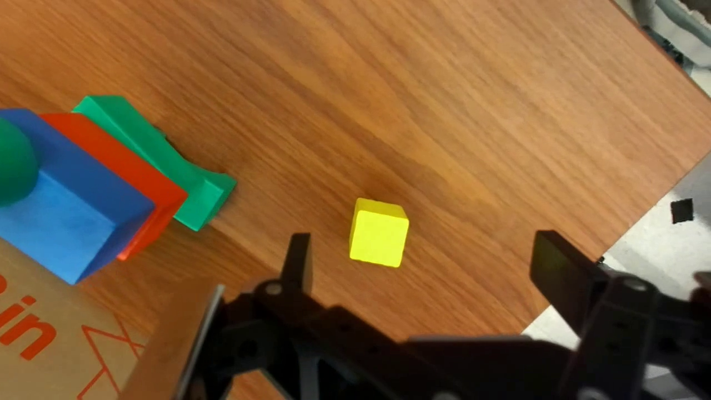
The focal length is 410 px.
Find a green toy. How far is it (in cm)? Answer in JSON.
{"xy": [18, 160], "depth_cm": 12.3}
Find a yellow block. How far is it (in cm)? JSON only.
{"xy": [381, 223], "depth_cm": 22.8}
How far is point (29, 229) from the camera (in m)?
0.137
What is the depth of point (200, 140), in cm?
24.5
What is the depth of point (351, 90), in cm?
23.9
